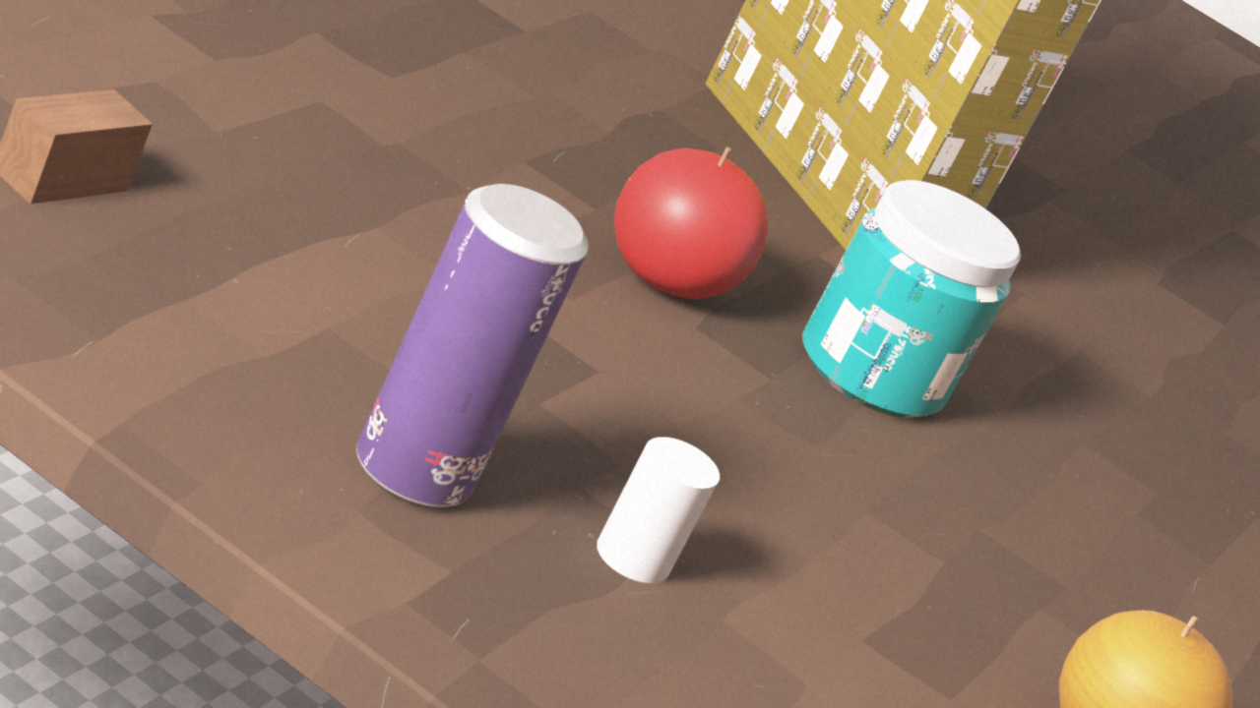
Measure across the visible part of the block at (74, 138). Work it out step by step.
Actual size ≈ 4.6 cm
Opposite edges: (70, 94), (80, 197)
Apparent size = √((80 - 70)² + (197 - 94)²) = 103 px
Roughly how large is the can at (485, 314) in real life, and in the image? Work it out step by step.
Actual size ≈ 14.0 cm
Opposite edges: (400, 498), (541, 194)
Apparent size = √((541 - 400)² + (498 - 194)²) = 335 px
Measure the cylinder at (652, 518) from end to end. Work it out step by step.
Actual size ≈ 6.2 cm
Opposite edges: (624, 575), (691, 445)
Apparent size = √((691 - 624)² + (575 - 445)²) = 146 px
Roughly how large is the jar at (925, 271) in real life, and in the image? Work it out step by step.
Actual size ≈ 11.8 cm
Opposite edges: (854, 399), (967, 199)
Apparent size = √((967 - 854)² + (399 - 199)²) = 230 px
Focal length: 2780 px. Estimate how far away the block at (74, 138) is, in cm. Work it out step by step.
Depth = focal length × actual size / apparent size = 2780 × 4.6 / 103 = 124.2 cm
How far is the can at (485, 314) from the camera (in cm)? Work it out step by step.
Depth = focal length × actual size / apparent size = 2780 × 14.0 / 335 = 116.2 cm
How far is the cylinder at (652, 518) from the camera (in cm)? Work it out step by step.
Depth = focal length × actual size / apparent size = 2780 × 6.2 / 146 = 118.1 cm
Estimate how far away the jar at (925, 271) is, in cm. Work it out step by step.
Depth = focal length × actual size / apparent size = 2780 × 11.8 / 230 = 142.6 cm
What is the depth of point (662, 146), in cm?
156.5
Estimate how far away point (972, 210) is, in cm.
140.8
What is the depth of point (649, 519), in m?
1.167
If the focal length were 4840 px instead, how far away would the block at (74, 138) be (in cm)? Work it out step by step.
Depth = focal length × actual size / apparent size = 4840 × 4.6 / 103 = 216.2 cm
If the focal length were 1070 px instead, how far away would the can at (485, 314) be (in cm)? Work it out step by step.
Depth = focal length × actual size / apparent size = 1070 × 14.0 / 335 = 44.7 cm
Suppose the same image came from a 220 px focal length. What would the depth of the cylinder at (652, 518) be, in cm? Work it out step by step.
Depth = focal length × actual size / apparent size = 220 × 6.2 / 146 = 9.3 cm
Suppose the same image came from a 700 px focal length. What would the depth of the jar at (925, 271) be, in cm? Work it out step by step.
Depth = focal length × actual size / apparent size = 700 × 11.8 / 230 = 35.9 cm
